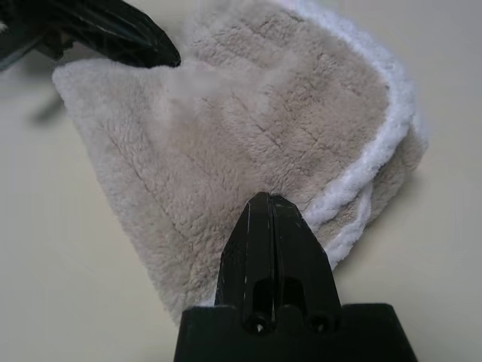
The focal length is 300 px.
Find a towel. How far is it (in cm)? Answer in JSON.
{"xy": [285, 102], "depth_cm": 14.0}
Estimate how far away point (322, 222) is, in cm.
11.6
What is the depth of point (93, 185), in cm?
14.7
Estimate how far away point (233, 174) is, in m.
0.133
